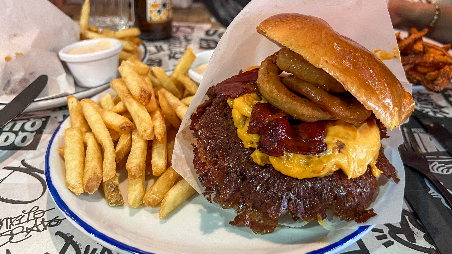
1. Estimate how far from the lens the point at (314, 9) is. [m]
roughly 0.280 metres
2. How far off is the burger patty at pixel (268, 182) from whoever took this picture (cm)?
roughly 23.5 centimetres
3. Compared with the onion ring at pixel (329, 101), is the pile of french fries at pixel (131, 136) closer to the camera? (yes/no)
no
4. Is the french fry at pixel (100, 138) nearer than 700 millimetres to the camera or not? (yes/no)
yes
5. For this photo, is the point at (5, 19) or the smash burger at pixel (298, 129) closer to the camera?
the smash burger at pixel (298, 129)
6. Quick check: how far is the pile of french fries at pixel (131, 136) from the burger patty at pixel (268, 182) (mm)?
roughly 128 millimetres
